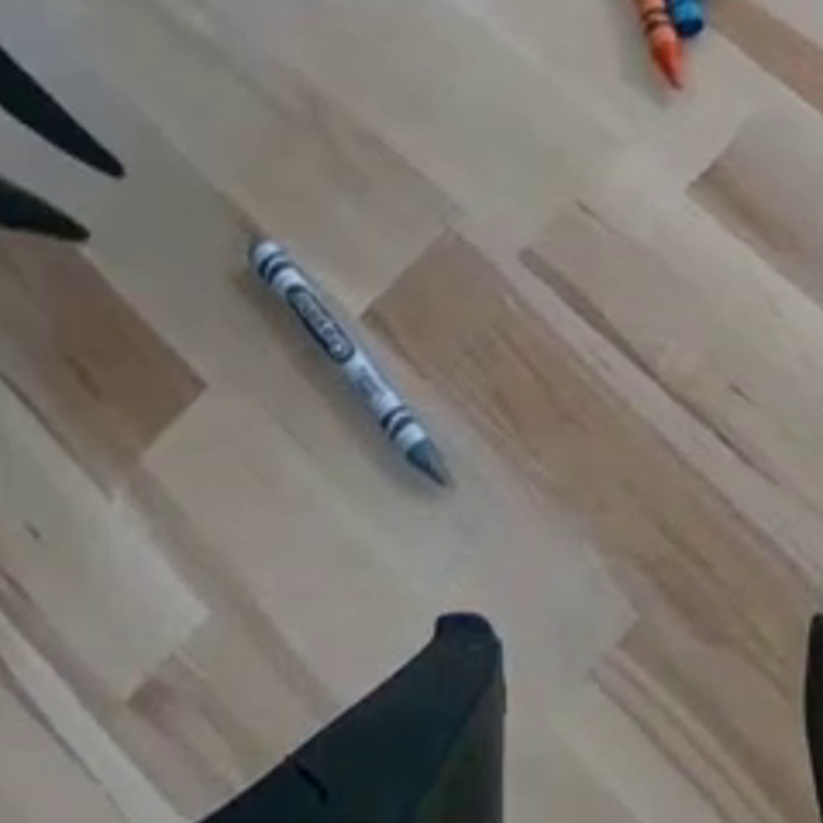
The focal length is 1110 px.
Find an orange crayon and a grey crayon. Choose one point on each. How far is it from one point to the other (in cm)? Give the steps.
Orange crayon: pixel (662, 39), depth ≈ 32.3 cm
Grey crayon: pixel (273, 263), depth ≈ 32.2 cm
Offset across the image ≈ 13.0 cm
Depth offset = 32.3 - 32.2 = 0.1 cm
Distance = √(offset across the image² + depth offset²) = √(13.0² + 0.1²) = 13.0 cm
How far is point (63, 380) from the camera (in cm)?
33.1
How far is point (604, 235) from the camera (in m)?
0.320
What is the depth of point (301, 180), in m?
0.335
